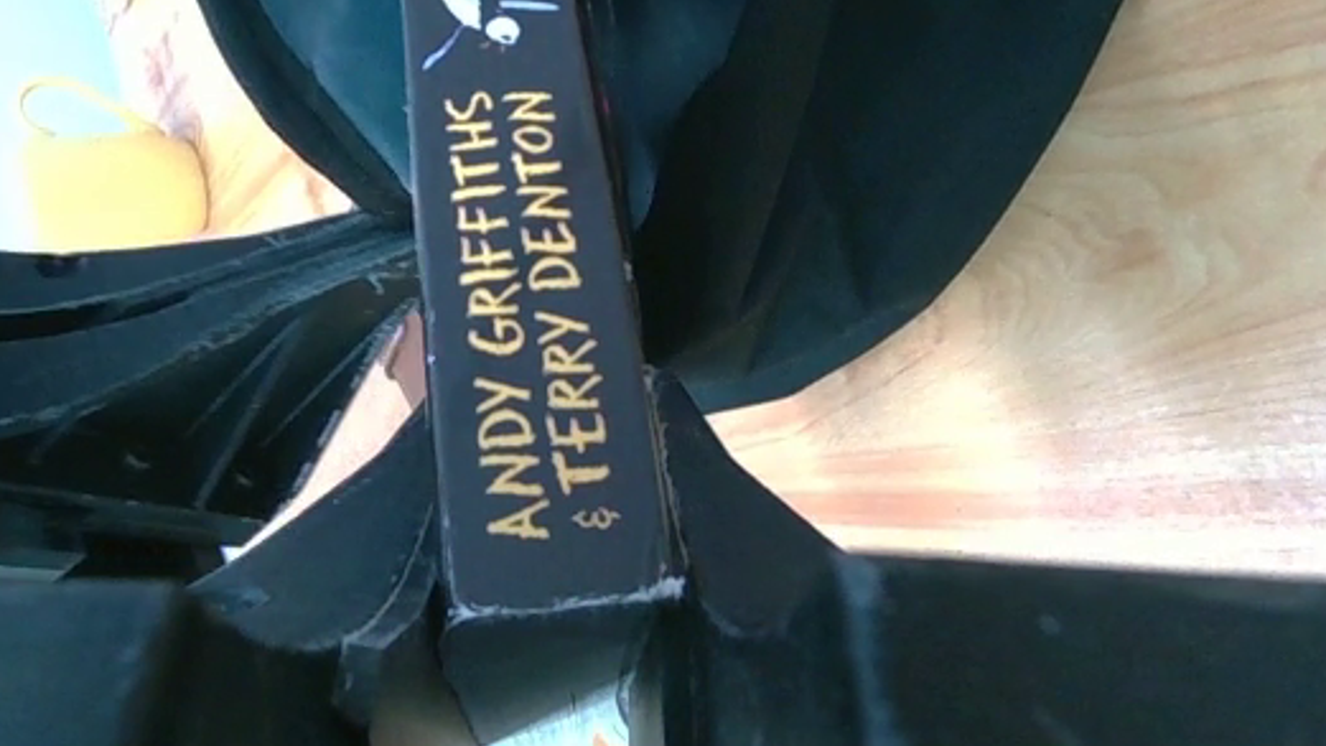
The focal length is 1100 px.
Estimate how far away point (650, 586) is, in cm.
8.0
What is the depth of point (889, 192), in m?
0.222
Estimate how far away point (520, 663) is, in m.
0.089
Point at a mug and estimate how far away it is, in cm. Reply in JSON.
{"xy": [100, 161], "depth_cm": 62.6}
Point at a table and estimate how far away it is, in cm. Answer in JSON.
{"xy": [1322, 174], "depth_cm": 16.8}
